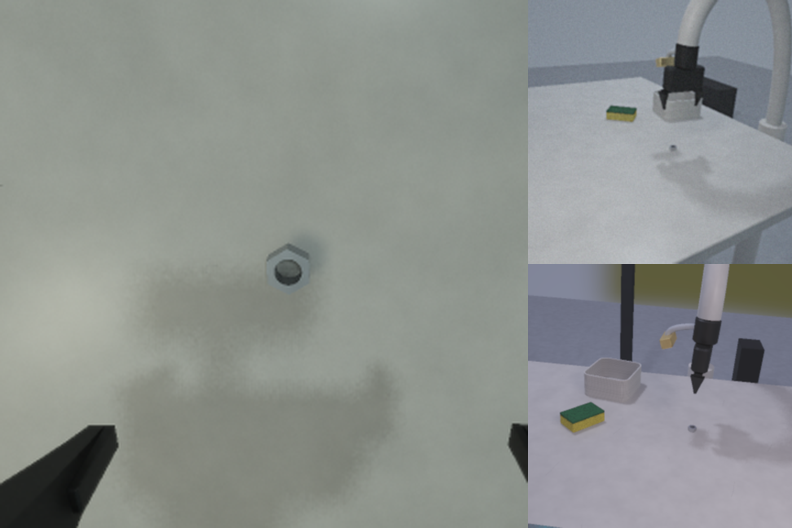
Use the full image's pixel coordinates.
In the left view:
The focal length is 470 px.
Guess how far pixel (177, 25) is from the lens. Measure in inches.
7.7 inches
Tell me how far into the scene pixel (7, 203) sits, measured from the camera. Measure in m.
0.230 metres
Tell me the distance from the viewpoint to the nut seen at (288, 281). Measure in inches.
8.7 inches
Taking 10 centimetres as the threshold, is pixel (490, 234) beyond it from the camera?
yes
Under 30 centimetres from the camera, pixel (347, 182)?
yes
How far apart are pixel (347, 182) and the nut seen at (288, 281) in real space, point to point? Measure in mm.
54 millimetres
